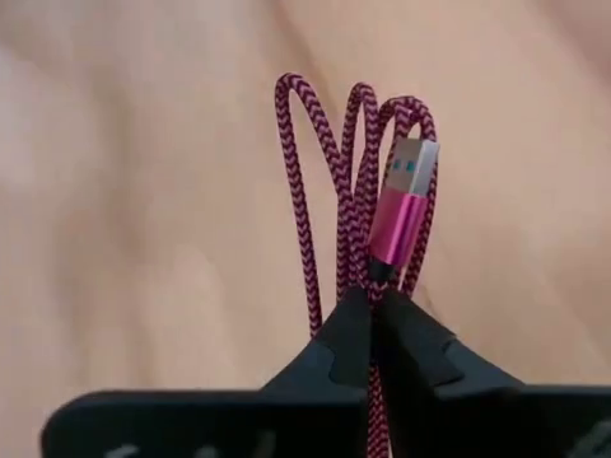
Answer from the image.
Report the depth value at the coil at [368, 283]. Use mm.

102 mm

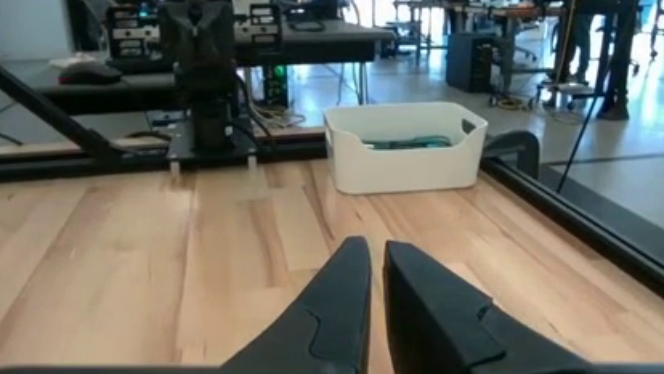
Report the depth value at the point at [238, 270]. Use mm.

484 mm

